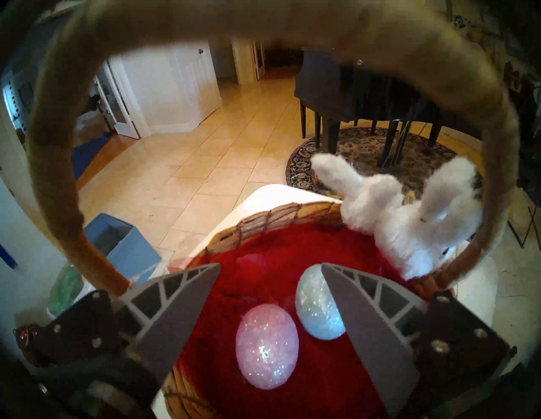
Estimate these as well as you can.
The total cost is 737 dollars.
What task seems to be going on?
The gripper seems to be placing glittery eggs into a basket or picking them out.

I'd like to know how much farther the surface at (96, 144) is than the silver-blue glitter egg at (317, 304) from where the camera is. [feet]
9.2 feet

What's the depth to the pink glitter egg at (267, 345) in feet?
0.4 feet

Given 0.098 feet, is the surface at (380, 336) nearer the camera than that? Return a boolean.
false

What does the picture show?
A gripper reaches into a red-lined wicker basket holding a pink and a silver-blue glitter egg, with a fluffy white bunny on its rim and a tiled room behind.

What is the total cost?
737 dollars

